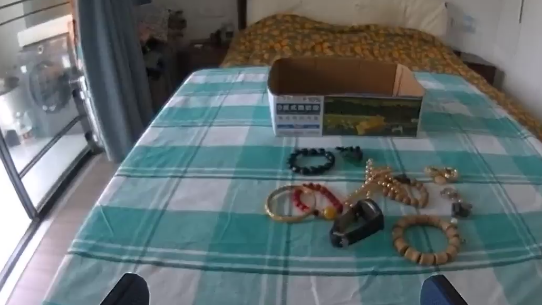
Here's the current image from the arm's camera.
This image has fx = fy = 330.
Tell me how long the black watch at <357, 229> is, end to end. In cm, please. 6.9cm
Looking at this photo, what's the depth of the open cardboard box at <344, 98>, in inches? 21.1in
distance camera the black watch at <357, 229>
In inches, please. 14.1in
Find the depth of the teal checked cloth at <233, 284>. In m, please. 0.328m
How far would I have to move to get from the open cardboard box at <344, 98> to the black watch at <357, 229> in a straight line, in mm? 267mm
